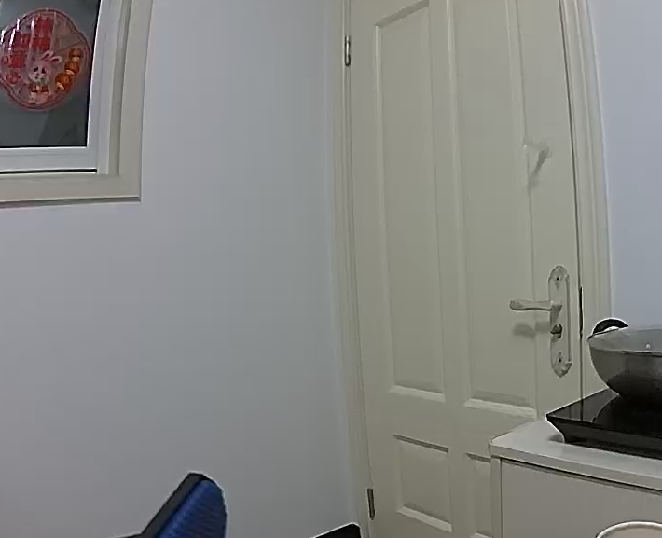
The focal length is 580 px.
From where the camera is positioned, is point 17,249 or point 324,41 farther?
point 324,41

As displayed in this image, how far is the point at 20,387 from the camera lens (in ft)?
4.549

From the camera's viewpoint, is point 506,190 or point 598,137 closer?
point 598,137

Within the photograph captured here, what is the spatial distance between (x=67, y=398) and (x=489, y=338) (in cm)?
116.3

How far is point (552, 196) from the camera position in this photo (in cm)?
126.6

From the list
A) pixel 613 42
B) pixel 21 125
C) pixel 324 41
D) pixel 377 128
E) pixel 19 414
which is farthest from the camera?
pixel 324 41

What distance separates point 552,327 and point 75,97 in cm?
149.0

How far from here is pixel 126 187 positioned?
1586mm

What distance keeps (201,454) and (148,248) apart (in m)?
0.626

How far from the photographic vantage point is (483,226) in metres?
1.447

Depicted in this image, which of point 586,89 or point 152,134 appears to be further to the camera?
point 152,134

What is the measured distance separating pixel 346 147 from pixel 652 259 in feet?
3.629

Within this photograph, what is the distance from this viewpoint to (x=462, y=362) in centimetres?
152.2

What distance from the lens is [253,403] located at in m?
1.778

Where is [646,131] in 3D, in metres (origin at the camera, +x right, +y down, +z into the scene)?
(0.648, -0.303, 1.063)

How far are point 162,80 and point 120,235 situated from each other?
0.478 meters

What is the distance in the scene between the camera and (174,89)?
166.7 cm

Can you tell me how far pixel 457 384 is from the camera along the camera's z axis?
1.547 metres

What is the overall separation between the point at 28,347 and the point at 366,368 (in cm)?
106.2

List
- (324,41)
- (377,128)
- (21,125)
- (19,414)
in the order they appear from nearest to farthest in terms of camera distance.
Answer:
(19,414) < (21,125) < (377,128) < (324,41)

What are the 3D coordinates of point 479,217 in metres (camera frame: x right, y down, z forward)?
(0.380, -0.135, 1.454)

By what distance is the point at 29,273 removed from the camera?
56.10 inches

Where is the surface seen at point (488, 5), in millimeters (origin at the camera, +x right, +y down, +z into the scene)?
(391, -722, 1408)
